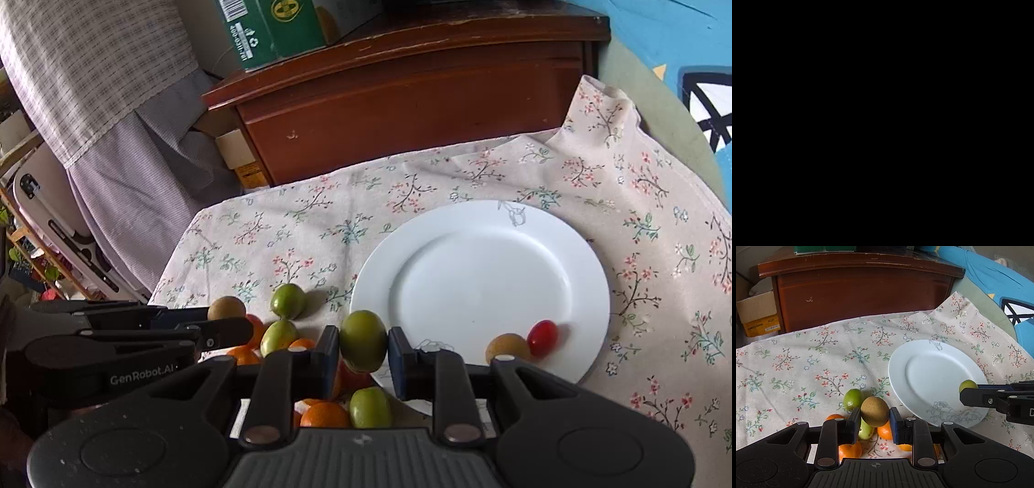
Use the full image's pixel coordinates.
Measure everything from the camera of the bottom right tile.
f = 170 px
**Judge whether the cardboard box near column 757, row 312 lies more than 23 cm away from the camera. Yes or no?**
yes

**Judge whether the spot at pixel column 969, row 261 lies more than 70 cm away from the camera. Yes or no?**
no

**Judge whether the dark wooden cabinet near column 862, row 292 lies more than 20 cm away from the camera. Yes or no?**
yes

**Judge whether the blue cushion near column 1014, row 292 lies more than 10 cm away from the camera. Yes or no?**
yes

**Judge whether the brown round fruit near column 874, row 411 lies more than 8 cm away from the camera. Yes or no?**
yes

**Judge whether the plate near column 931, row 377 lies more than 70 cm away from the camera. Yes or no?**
no

